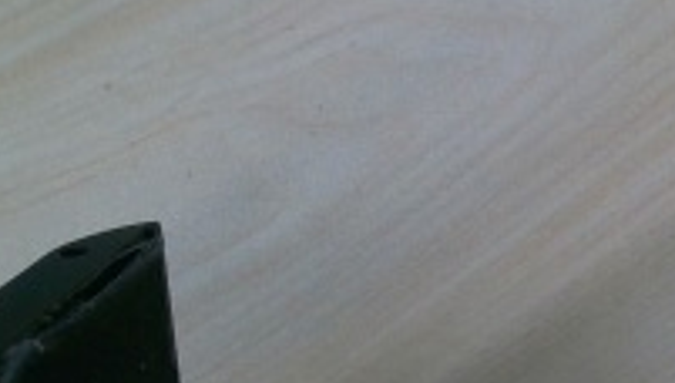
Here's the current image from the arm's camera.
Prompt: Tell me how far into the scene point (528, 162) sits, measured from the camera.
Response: I'd say 14.7 centimetres.

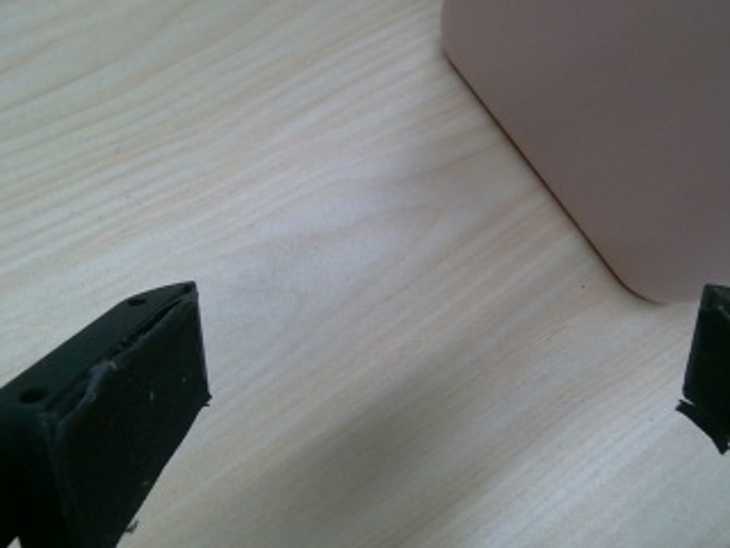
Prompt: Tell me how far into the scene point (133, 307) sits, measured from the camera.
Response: I'd say 8.4 centimetres.

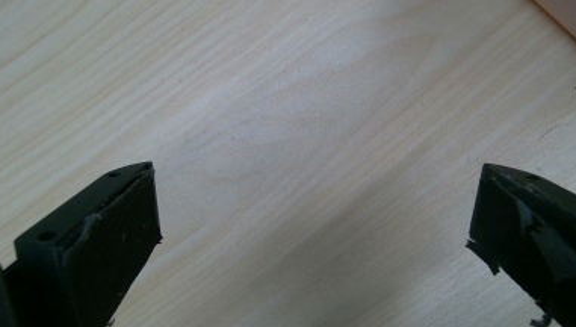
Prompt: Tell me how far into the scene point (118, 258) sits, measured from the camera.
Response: I'd say 7.3 centimetres.

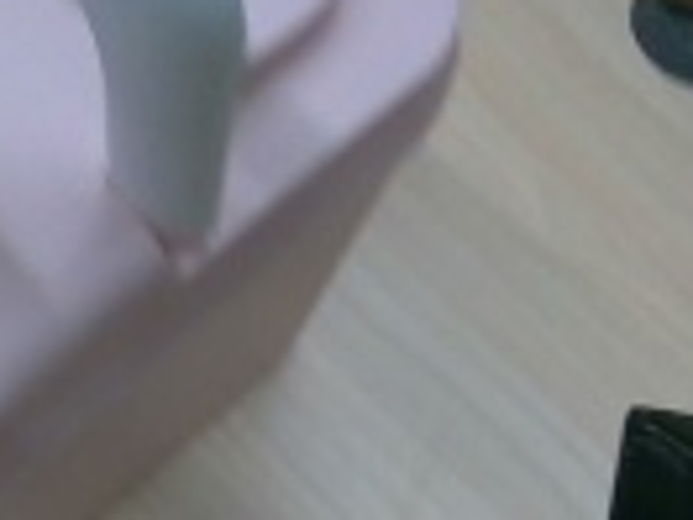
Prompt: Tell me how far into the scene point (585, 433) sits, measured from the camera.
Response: I'd say 35.0 centimetres.

